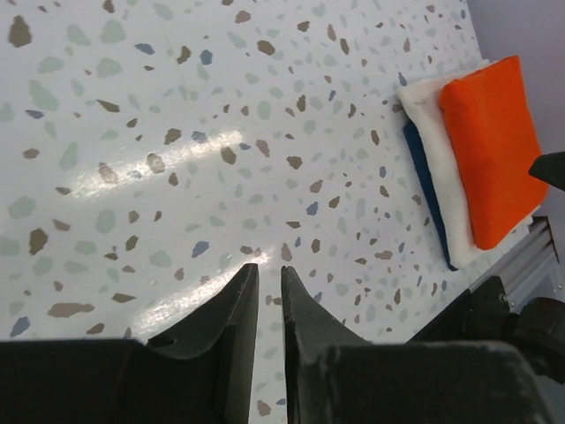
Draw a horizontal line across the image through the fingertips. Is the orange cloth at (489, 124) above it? yes
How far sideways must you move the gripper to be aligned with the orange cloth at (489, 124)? right: 26.1 cm
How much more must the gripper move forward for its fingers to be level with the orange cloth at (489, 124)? 28.4 cm
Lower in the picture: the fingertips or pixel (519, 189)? the fingertips
